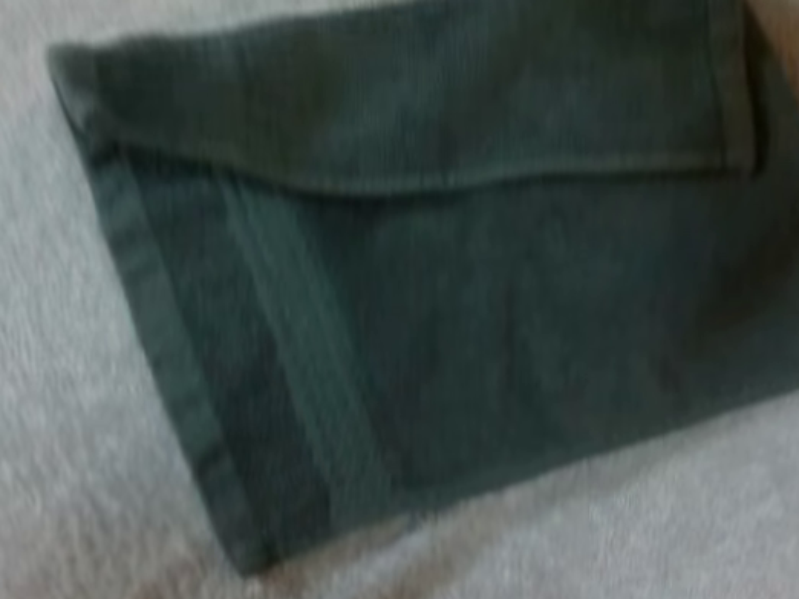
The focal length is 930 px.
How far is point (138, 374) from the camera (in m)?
0.342
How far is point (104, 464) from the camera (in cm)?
33.4
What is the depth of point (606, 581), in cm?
35.3
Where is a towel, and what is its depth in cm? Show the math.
Pixel: (459, 278)
Endpoints: (131, 318), (792, 98)
Span in the image = √((792 − 131)² + (318 − 98)²) = 697 px
Actual span ≈ 27.8 cm
Depth = focal length × actual span ÷ span in the image = 930 × 27.8 ÷ 697 = 37.1 cm
